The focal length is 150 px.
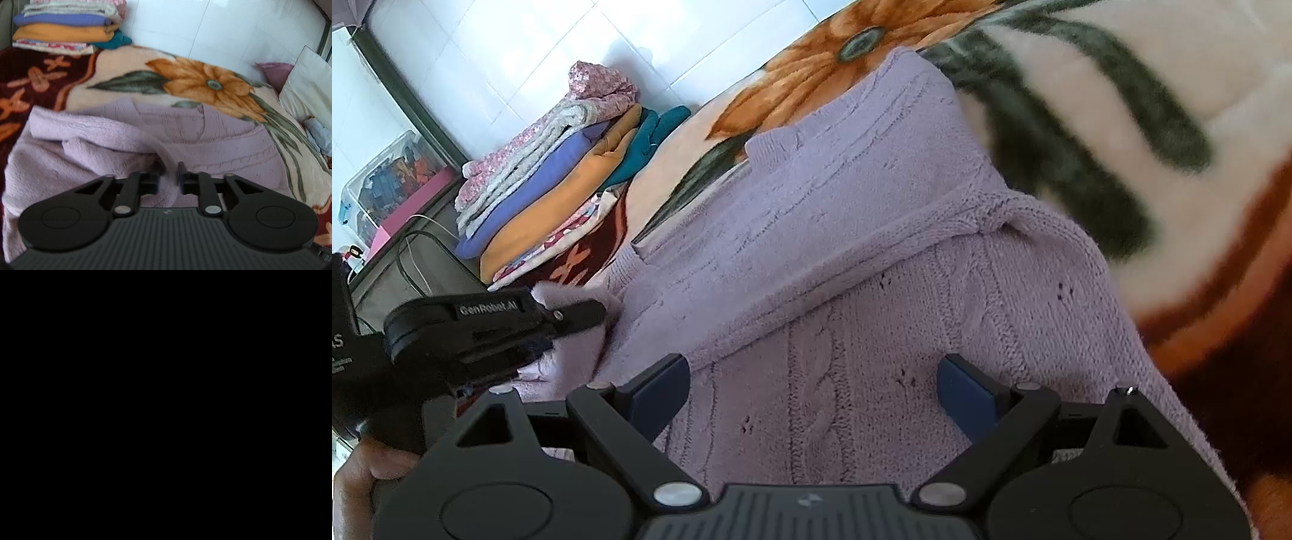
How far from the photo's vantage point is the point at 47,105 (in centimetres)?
23.3

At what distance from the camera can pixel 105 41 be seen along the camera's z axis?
1.512 ft

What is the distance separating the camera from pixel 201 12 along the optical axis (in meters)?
0.621

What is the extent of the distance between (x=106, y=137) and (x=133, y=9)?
732mm

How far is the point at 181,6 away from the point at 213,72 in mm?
386

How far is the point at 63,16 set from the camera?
1.151ft

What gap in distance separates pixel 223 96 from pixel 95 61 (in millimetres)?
466

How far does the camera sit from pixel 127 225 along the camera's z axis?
49mm

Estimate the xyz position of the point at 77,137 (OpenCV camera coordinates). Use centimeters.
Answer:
(-10.4, 1.2, 15.5)

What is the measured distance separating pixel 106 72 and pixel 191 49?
0.542 meters

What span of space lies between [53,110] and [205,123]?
11.90 inches

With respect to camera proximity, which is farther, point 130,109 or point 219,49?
point 219,49

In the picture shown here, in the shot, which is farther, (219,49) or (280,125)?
(219,49)

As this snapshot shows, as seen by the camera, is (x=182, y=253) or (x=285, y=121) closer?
(x=182, y=253)

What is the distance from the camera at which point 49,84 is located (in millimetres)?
281

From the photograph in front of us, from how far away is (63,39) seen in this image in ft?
1.282

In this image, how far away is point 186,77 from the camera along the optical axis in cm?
54.4

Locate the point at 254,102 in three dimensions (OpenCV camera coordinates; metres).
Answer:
(0.373, -0.110, 0.587)

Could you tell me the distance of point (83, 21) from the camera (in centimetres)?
38.8

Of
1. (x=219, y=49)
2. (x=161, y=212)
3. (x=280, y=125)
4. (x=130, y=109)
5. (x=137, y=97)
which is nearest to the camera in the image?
(x=161, y=212)

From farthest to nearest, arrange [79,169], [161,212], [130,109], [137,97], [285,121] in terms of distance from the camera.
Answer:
[285,121], [137,97], [130,109], [79,169], [161,212]

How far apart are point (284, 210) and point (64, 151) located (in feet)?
0.672

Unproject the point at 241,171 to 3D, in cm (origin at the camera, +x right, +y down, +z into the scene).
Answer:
(11.8, 7.0, 22.1)
